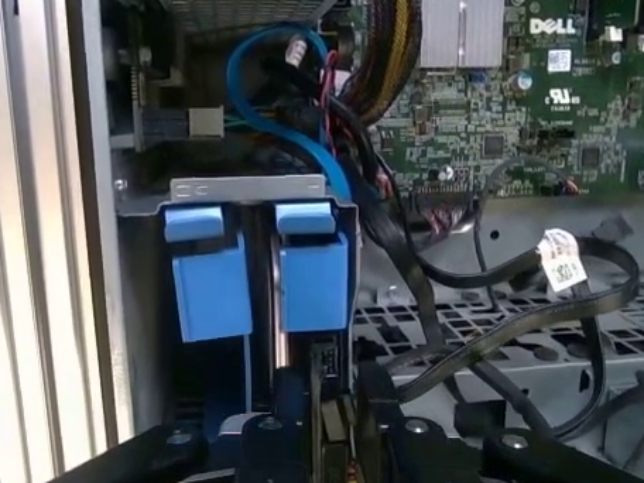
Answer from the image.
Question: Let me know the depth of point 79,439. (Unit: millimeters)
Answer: 335 millimeters

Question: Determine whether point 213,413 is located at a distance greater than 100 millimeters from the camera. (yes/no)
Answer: yes

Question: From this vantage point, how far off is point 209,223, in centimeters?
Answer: 15.4 centimeters

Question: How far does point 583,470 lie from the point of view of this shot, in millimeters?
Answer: 95 millimeters

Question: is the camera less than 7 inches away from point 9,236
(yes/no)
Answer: no

